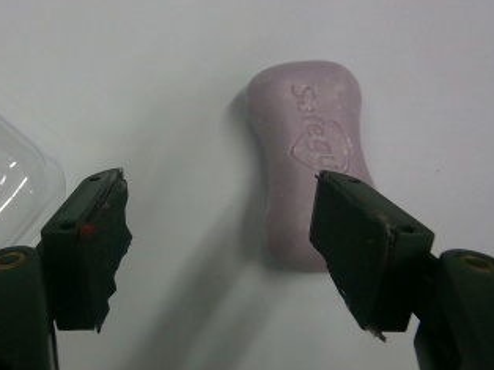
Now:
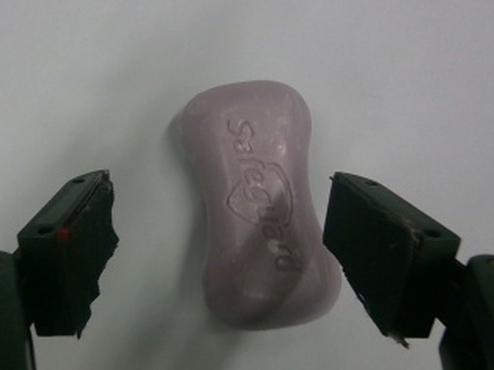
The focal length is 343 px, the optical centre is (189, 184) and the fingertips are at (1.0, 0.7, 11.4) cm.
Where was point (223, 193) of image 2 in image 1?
[288, 145]
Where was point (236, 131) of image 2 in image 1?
[300, 94]
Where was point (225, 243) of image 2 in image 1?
[288, 187]
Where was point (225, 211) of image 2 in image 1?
[289, 161]
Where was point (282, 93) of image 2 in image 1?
[338, 67]
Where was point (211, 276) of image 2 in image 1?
[274, 218]
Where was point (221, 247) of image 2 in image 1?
[284, 192]
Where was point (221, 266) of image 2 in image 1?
[284, 208]
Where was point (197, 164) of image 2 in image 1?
[262, 124]
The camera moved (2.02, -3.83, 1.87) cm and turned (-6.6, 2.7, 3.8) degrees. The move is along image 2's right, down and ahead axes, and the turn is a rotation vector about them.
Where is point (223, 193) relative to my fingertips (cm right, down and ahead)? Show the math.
In image 1: (288, 145)
Lens distortion: small
Without the rotation = (288, 145) rotated by (6.6, -2.7, -3.8) degrees = (268, 99)
Disparity in y = 99 - 193 = -94 px
Pixels from centre = 99 - 184 = -85 px
Depth = (focal length * move down - pixels from centre * move ahead) / disparity = (343 * (-3.83) - (-85) * 1.87) / (-94) = (-1313.69 - (-158.95)) / (-94) = -1154.74 / (-94) = 12.3 cm
Right of the camera = (x - centre x) * depth / focal length = (223 - 189) * 12.3 / 343 = 1.2 cm
Down from the camera = (y - centre y) * depth / focal length = (193 - 184) * 12.3 / 343 = 0.3 cm
Offset = (right, down, depth) - fingertips = (1.2, 0.3, 12.3) - (1.0, 0.7, 11.4) = (0.2, -0.4, 0.9) cm
Is that point where the fingertips would close? maybe
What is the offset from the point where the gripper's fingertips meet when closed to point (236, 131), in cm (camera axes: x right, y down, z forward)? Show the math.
In image 1: (300, 94)
Lens distortion: small
Without the rotation = (300, 94) rotated by (6.6, -2.7, -3.8) degrees = (279, 45)
Disparity in y = 45 - 131 = -86 px
Pixels from centre = 45 - 184 = -139 px
Depth = (focal length * move down - pixels from centre * move ahead) / disparity = (343 * (-3.83) - (-139) * 1.87) / (-86) = (-1313.69 - (-259.93)) / (-86) = -1053.76 / (-86) = 12.3 cm
Right of the camera = (x - centre x) * depth / focal length = (236 - 189) * 12.3 / 343 = 1.7 cm
Down from the camera = (y - centre y) * depth / focal length = (131 - 184) * 12.3 / 343 = -1.9 cm
Offset = (right, down, depth) - fingertips = (1.7, -1.9, 12.3) - (1.0, 0.7, 11.4) = (0.7, -2.6, 0.9) cm
Is that point where the fingertips would close? no
